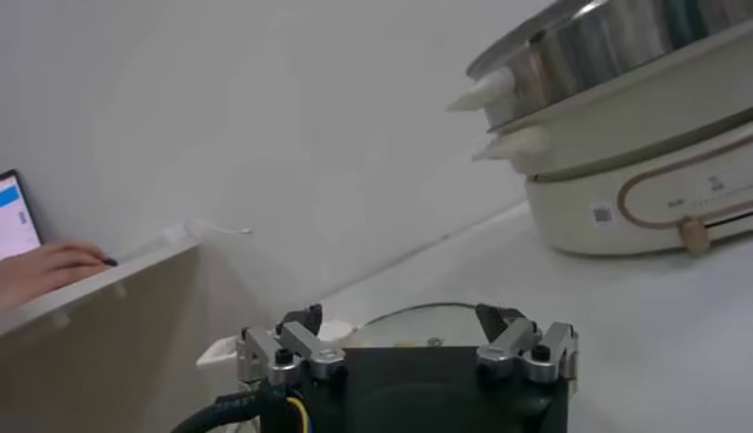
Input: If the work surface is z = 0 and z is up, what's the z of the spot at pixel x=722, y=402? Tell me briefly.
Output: It's 0 millimeters up.
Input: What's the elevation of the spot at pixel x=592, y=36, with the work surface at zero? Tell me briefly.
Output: It's 196 millimeters up.
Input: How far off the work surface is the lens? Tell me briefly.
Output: The camera is at 180 millimeters.
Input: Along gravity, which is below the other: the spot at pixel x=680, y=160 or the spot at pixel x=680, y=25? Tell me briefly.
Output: It's the spot at pixel x=680, y=160.
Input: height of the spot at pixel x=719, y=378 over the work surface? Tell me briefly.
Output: It's 0 millimeters up.
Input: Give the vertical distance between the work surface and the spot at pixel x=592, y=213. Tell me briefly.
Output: Its height is 57 millimeters.
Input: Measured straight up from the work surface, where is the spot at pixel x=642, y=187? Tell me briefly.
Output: Its height is 73 millimeters.
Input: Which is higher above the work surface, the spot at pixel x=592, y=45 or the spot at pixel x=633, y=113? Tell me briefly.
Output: The spot at pixel x=592, y=45 is higher.
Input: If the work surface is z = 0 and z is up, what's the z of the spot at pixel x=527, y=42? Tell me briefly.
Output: Its height is 217 millimeters.
